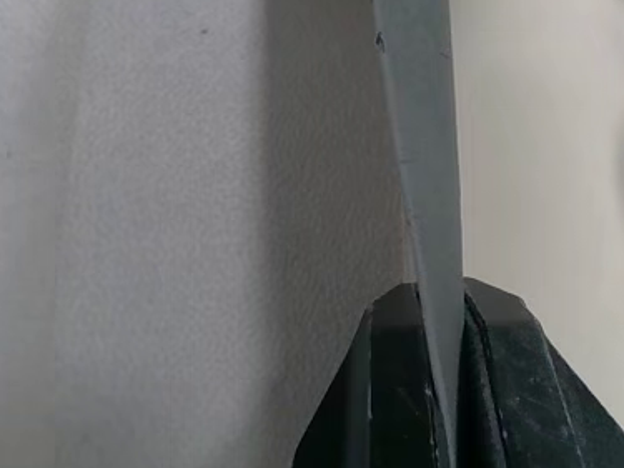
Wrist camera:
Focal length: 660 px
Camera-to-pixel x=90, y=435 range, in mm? 94
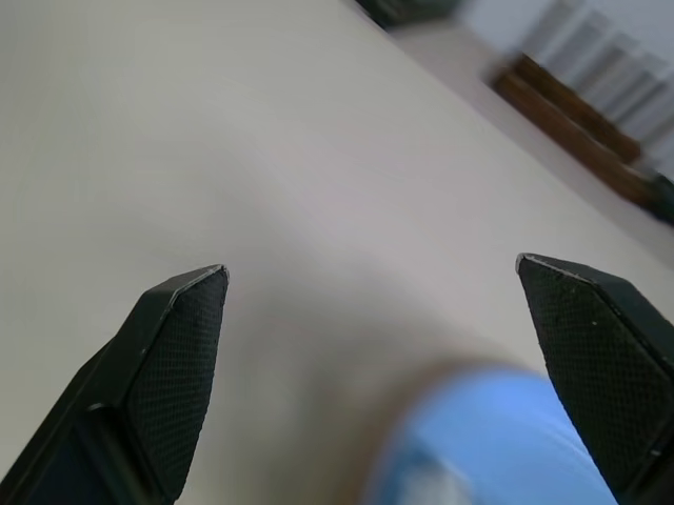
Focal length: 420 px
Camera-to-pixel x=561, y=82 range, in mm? 560
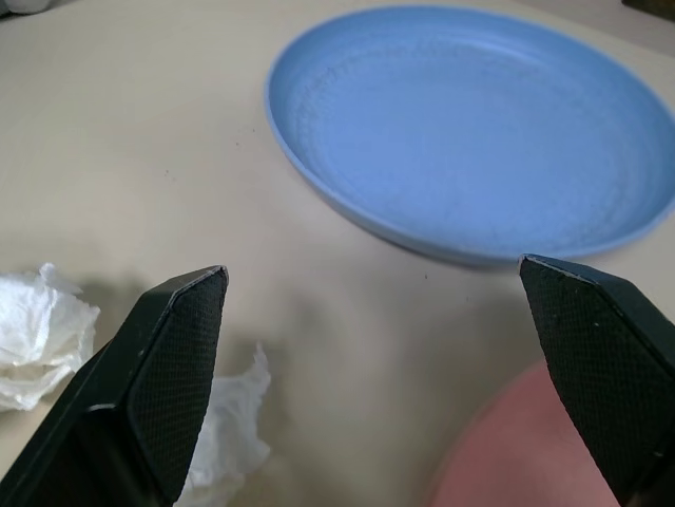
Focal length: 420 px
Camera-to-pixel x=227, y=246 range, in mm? 173
